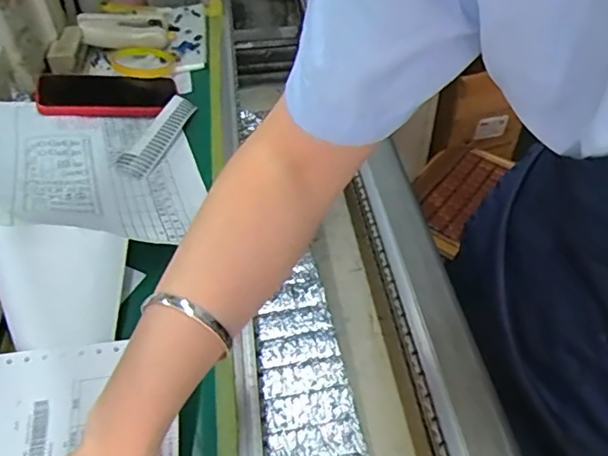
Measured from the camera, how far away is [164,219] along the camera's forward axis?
51.9cm

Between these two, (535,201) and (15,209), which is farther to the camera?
(15,209)

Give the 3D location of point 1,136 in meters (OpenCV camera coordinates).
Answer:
(-0.315, -0.096, 0.575)

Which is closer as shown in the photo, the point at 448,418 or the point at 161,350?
the point at 161,350

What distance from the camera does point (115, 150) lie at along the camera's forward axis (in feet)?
1.992

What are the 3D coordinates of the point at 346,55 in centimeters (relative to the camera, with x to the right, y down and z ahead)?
(2.0, -8.0, 25.6)

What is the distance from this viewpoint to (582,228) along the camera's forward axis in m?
0.328

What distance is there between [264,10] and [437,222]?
23.48 inches

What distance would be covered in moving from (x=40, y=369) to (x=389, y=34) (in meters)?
0.336

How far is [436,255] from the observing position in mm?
514

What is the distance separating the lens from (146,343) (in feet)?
0.994

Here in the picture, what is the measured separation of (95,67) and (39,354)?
46.8cm

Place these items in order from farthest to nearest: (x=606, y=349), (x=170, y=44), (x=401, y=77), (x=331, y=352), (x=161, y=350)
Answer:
(x=170, y=44) → (x=331, y=352) → (x=606, y=349) → (x=161, y=350) → (x=401, y=77)

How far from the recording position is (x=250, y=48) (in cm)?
97.1

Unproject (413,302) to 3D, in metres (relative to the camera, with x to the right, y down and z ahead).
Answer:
(0.095, 0.064, 0.475)

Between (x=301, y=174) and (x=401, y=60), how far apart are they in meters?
0.099

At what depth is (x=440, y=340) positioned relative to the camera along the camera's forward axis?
1.461 ft

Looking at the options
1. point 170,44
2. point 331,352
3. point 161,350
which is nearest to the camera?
point 161,350

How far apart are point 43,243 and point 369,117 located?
0.935 feet

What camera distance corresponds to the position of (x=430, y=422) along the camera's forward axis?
16.19 inches

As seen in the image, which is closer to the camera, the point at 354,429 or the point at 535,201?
the point at 535,201

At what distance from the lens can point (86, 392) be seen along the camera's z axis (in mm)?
396

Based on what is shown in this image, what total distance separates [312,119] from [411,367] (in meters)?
0.247
